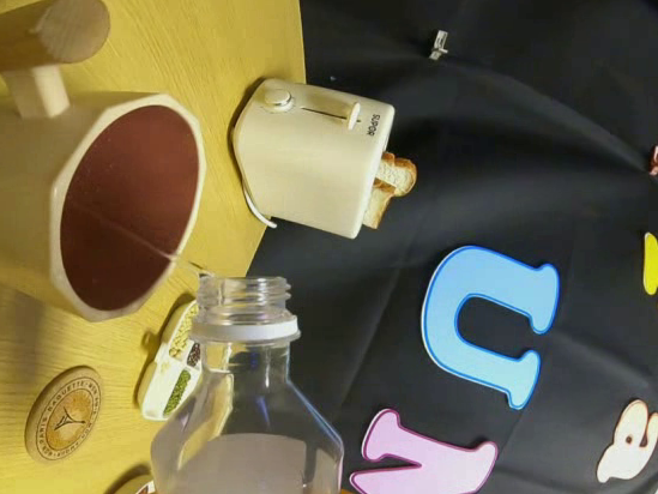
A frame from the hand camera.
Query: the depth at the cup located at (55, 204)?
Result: 0.065 m
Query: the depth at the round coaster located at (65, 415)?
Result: 0.199 m
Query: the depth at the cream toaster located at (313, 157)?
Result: 0.396 m
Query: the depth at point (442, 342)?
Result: 0.720 m
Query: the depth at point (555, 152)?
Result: 0.947 m
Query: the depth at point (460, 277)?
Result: 0.775 m
